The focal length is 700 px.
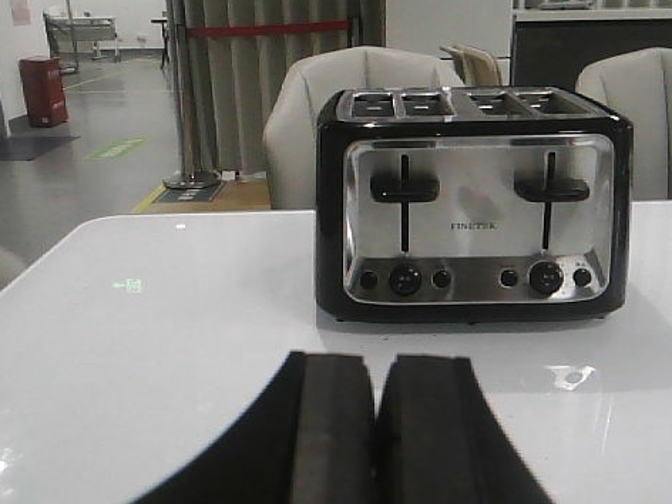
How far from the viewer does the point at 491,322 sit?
592 millimetres

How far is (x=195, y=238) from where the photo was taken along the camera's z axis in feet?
2.753

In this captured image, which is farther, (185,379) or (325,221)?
(325,221)

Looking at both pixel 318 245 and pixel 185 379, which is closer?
pixel 185 379

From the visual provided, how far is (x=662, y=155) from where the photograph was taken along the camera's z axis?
57.64 inches

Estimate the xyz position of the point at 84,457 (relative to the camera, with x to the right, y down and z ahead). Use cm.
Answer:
(-15.2, 12.5, 44.0)

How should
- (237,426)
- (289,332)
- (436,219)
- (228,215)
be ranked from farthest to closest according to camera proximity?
1. (228,215)
2. (289,332)
3. (436,219)
4. (237,426)

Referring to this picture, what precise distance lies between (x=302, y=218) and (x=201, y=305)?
0.902ft

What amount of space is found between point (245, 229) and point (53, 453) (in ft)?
1.466

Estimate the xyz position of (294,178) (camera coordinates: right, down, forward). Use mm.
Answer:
(-86, -152, 1448)

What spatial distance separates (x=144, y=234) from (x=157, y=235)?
0.019 meters

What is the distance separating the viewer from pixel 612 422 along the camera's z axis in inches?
17.63

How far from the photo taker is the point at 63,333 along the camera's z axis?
607 mm

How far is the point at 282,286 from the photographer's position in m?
0.688

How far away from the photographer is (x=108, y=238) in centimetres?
84.9

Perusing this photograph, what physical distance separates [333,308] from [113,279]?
264 mm

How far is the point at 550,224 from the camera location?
55.4 centimetres

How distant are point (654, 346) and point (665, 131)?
3.530 feet

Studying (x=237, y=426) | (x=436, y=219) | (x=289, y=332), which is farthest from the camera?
(x=289, y=332)

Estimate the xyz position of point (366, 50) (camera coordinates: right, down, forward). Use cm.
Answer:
(7.4, -48.8, 168.7)

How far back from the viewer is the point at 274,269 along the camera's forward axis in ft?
2.412

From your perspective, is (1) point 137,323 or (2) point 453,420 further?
(1) point 137,323

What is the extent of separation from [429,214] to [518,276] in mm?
90
